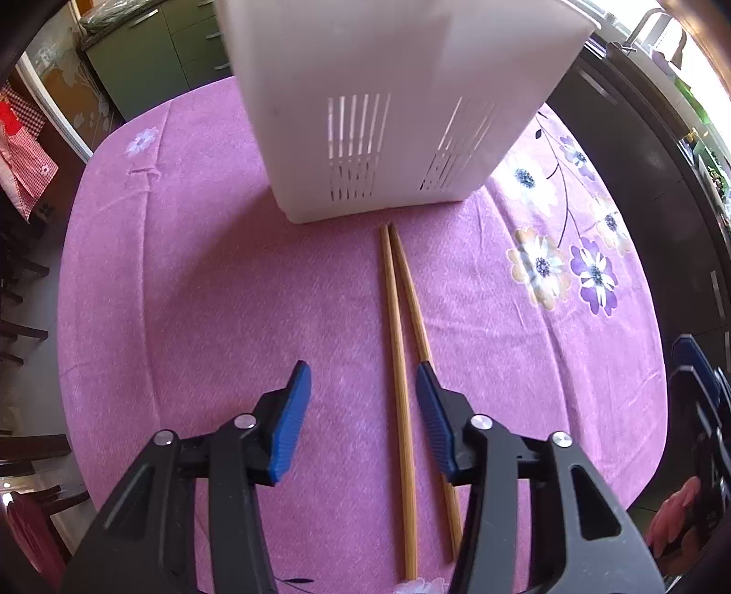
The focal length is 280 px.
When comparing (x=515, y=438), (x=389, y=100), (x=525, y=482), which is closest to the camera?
(x=515, y=438)

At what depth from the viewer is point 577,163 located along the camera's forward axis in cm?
22.4

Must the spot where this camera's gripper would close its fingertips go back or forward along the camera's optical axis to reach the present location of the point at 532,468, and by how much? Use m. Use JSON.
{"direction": "back", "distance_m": 0.068}

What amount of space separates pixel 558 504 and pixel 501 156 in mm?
168

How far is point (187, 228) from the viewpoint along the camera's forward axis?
169 millimetres

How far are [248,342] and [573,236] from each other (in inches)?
10.67

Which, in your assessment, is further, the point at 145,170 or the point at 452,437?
the point at 145,170

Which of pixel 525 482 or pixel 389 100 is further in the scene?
pixel 525 482

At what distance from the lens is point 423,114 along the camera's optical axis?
98 millimetres

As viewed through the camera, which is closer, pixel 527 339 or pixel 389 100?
pixel 389 100

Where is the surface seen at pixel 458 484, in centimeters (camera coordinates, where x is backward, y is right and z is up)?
(-6.4, 2.8, -5.3)

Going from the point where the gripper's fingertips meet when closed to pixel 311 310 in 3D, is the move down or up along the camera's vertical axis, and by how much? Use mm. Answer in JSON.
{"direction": "up", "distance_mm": 29}

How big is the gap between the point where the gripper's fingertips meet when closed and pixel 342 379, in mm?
27

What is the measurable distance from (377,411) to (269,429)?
88mm

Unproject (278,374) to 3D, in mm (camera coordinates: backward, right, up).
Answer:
(-151, -48, -42)

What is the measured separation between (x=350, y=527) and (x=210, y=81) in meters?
0.442

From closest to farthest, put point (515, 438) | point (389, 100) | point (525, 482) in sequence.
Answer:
point (515, 438) < point (389, 100) < point (525, 482)

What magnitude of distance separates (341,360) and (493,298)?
0.106 metres

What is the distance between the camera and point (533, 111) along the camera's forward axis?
96 millimetres

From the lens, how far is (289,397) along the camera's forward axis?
0.091 m

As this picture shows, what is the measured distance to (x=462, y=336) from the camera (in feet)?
0.541

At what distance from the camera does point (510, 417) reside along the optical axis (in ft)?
0.505

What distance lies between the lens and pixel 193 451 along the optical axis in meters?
0.065

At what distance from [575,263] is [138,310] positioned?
34.4 cm

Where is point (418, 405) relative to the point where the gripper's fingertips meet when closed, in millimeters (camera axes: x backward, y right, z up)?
(-22, 33, -27)

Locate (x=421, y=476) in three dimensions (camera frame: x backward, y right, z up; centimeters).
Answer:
(-14.2, 3.6, -10.6)

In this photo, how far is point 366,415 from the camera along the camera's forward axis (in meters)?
0.149
